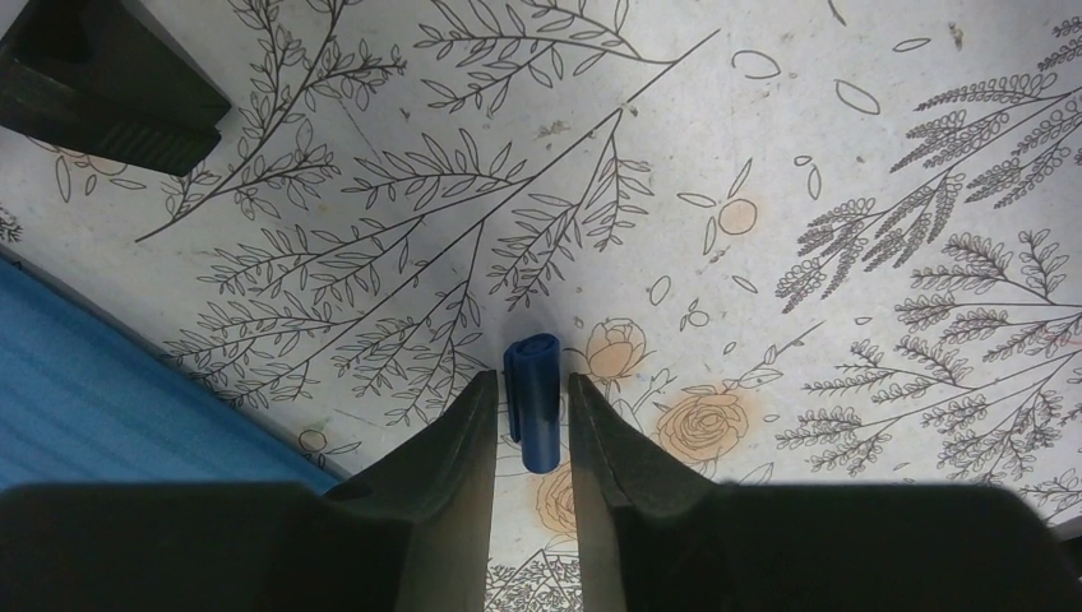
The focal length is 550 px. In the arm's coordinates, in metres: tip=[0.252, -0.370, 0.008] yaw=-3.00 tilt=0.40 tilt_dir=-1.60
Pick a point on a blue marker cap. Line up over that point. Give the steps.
Blue marker cap: pixel (531, 356)
Going straight down, the gripper lands at: (536, 380)
Gap right in the image: about -0.001 m
Gap up in the image: about 0.011 m
Image right, in the arm's axes = (cos(yaw), sin(yaw)) = (cos(-3.00), sin(-3.00)) = (-0.990, -0.141)
Image up, in the arm's axes = (-sin(yaw), cos(yaw)) = (0.141, -0.990)
Move = gap right * image right + gap up * image up = -0.001 * (-0.990, -0.141) + 0.011 * (0.141, -0.990) = (0.003, -0.011) m
New position = tip + move = (0.252, -0.370) + (0.003, -0.011) = (0.255, -0.381) m
Distance to move = sqrt(0.003^2 + (-0.011)^2) = 0.011 m
Lined up before moving (within 0.02 m)? 0.011 < 0.02, so yes
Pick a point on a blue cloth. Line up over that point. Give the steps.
Blue cloth: pixel (106, 420)
Going straight down, the gripper lands at: (536, 380)
Gap right in the image: about -0.107 m
Gap up in the image: about -0.001 m
Image right, in the arm's axes = (cos(yaw), sin(yaw)) = (cos(-3.00), sin(-3.00)) = (-0.990, -0.141)
Image up, in the arm's axes = (-sin(yaw), cos(yaw)) = (0.141, -0.990)
Move = gap right * image right + gap up * image up = -0.107 * (-0.990, -0.141) + (-0.001) * (0.141, -0.990) = (0.106, 0.016) m
New position = tip + move = (0.252, -0.370) + (0.106, 0.016) = (0.358, -0.354) m
Distance to move = sqrt(0.106^2 + 0.016^2) = 0.107 m
Lined up before moving (within 0.02 m)? 0.107 >= 0.02, so no
